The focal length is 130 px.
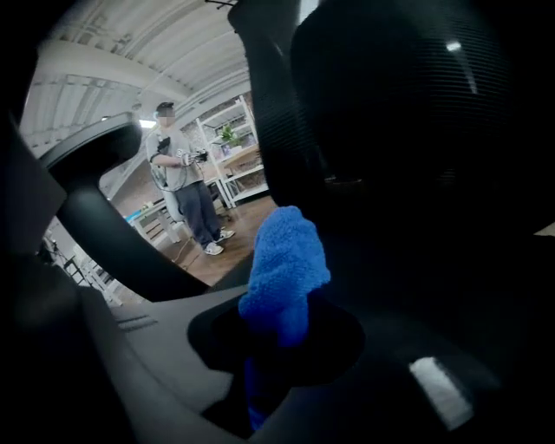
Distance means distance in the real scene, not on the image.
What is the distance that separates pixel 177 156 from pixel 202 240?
839mm

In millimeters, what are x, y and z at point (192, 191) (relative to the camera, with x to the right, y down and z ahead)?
(-806, -268, 1066)

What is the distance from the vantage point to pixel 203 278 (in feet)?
3.11

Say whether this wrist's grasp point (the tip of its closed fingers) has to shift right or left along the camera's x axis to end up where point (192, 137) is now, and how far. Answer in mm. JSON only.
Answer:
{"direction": "left", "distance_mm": 2060}

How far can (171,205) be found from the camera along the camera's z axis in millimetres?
1046

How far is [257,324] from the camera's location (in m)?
0.06

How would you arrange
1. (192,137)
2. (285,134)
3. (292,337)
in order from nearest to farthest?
(292,337) < (285,134) < (192,137)

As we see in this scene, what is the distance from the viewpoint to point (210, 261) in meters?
1.14

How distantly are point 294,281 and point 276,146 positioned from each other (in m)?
0.14

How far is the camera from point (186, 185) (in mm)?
1007

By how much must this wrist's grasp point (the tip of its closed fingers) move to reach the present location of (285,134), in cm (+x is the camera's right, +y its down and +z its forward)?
(1.4, -14.6, 2.1)

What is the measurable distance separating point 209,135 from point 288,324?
3.35m

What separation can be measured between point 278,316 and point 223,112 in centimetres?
281.0

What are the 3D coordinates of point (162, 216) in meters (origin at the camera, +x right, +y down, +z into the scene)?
(-1.954, -0.065, 1.768)

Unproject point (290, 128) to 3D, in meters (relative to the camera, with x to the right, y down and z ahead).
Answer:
(0.012, -0.096, 0.121)

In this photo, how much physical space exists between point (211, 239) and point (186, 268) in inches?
15.81

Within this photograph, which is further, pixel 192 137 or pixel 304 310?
pixel 192 137

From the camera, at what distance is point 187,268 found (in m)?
1.15

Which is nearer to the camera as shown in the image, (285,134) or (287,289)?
(287,289)

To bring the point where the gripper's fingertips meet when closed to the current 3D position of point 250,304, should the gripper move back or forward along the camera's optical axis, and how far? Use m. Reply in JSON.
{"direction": "back", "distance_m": 0.043}

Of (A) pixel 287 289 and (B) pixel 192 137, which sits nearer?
(A) pixel 287 289

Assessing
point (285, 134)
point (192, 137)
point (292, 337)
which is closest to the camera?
point (292, 337)

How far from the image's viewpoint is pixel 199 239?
1215 millimetres

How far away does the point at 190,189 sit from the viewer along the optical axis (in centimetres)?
105.0

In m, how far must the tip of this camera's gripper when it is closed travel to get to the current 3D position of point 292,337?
0.05

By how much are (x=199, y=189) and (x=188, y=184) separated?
137mm

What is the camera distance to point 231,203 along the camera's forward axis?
2592 millimetres
